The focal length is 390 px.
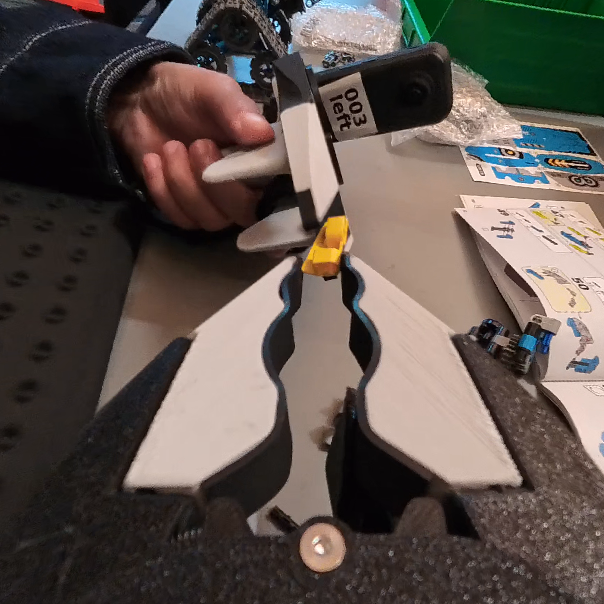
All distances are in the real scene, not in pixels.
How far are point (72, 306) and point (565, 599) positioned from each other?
0.771 feet

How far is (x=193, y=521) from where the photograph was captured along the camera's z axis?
0.208ft

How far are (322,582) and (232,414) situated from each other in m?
0.034

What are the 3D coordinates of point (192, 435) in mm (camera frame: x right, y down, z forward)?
(-20, 24, 73)

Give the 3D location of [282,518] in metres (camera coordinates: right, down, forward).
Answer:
(-0.008, 0.099, 0.179)

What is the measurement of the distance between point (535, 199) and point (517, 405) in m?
0.352

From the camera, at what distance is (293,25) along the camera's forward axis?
1.644 feet

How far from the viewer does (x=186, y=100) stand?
22.3cm

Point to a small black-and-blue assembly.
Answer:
[510,338]

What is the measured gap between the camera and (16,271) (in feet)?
0.735

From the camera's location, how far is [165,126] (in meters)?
0.241

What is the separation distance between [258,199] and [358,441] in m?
0.182

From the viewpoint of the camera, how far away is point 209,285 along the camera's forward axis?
263 millimetres

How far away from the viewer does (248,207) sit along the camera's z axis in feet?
0.764

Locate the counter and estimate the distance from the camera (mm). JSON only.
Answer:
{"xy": [405, 217], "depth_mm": 322}

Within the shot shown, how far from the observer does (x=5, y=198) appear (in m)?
0.253
